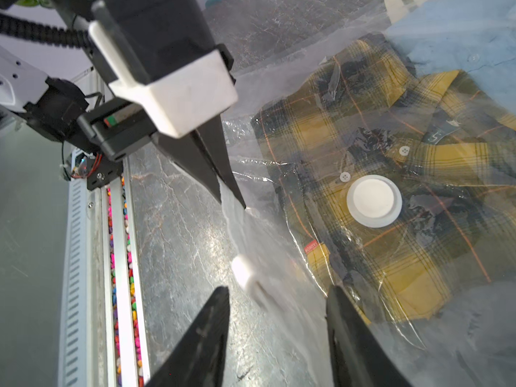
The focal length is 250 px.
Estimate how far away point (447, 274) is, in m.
0.220
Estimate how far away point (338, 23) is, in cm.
45.7
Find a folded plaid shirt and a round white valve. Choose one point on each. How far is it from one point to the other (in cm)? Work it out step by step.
Folded plaid shirt: at (453, 161), depth ~ 25.1 cm
Round white valve: at (373, 201), depth ~ 26.7 cm
Difference in the image plane ~ 8.6 cm
Depth difference = 26.7 - 25.1 = 1.6 cm
Distance = sqrt(difference in the image plane**2 + depth difference**2) = sqrt(8.6**2 + 1.6**2) = 8.7 cm
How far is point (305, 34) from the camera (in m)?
0.473
